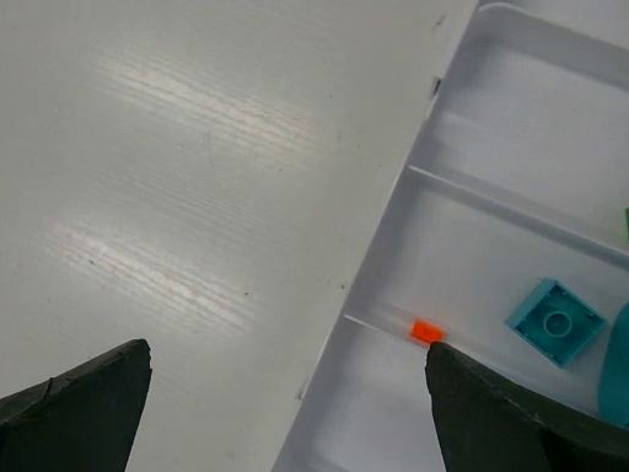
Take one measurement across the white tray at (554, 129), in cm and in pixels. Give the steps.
Actual size ≈ 14.1 cm
Edges: (354, 284), (595, 394)
Size in the image = √((595 - 354)² + (394 - 284)²) = 265 px
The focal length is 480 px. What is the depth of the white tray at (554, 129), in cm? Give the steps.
Depth = focal length · actual size / size in the image = 480 · 14.1 / 265 = 25.5 cm
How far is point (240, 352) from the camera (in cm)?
29.7
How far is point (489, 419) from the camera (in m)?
0.098
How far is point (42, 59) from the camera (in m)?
0.302
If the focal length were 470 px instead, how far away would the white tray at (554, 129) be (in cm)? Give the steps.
Depth = focal length · actual size / size in the image = 470 · 14.1 / 265 = 25.0 cm
